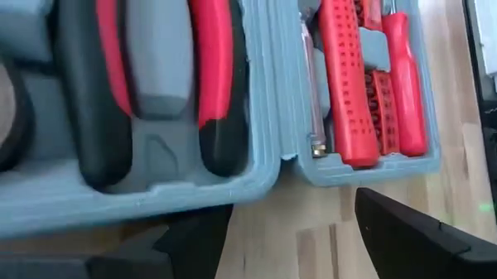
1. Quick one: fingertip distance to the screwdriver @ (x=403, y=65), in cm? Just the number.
9.8
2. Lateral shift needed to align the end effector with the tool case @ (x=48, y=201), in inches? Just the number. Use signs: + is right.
-2.4
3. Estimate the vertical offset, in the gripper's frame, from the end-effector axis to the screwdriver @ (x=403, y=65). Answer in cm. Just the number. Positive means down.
-5.0
